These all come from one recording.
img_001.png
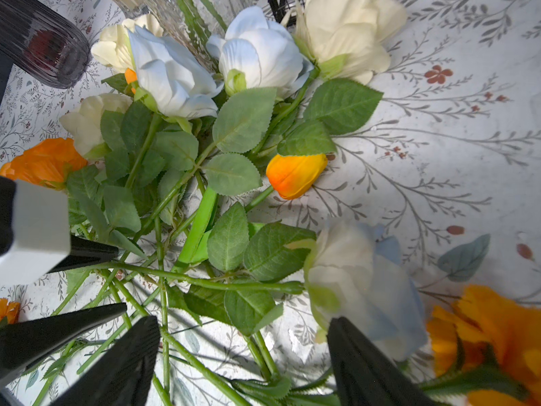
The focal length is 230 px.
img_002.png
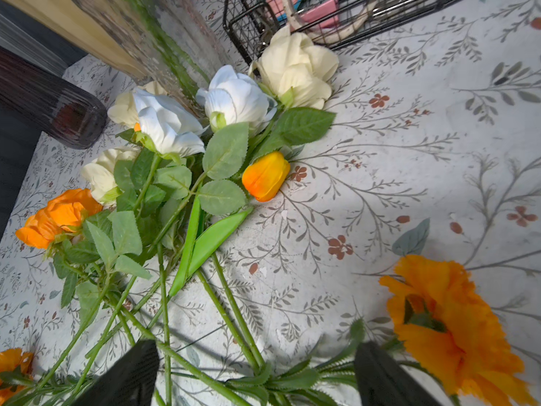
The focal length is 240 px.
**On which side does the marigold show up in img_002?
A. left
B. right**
B. right

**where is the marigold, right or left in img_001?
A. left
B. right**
A. left

